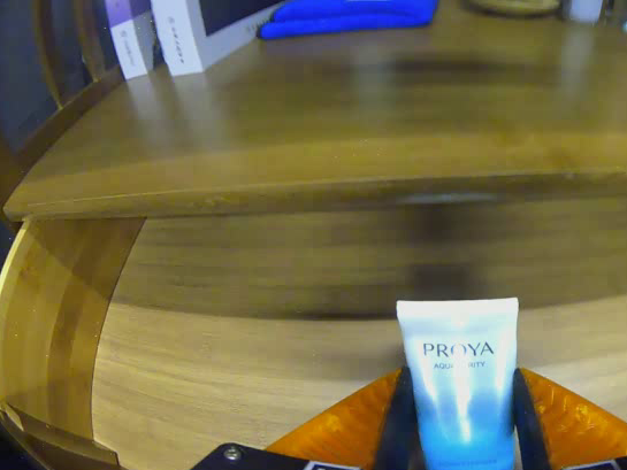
* **real distance the surface at (361, 136) to the surface at (300, 100) (inches):** 2.0
* **viewer distance to the surface at (359, 454) (inches):** 3.3
* **depth margin the surface at (361, 136) over the surface at (505, 330) (inches):** 1.0
